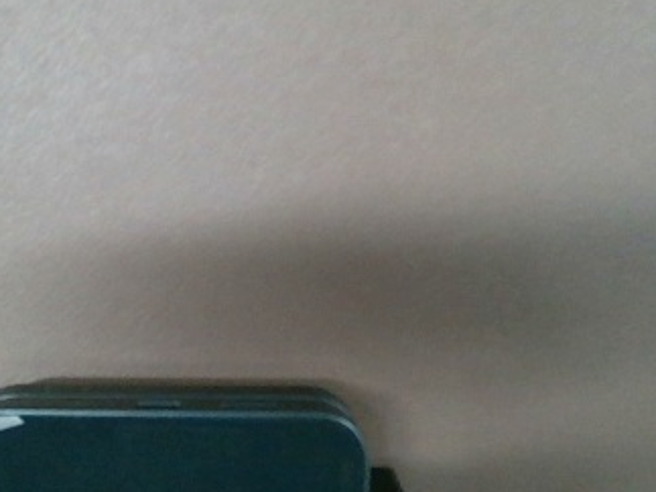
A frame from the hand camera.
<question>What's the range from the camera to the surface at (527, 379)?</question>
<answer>0.163 m</answer>
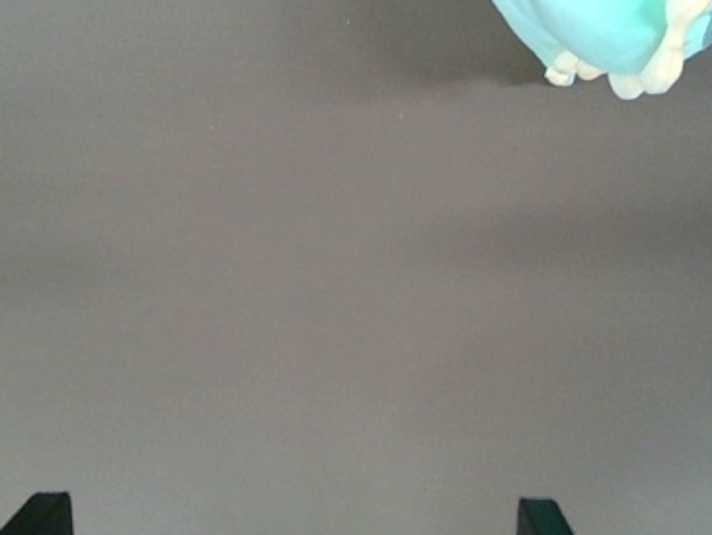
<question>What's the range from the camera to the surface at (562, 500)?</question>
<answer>0.566 m</answer>
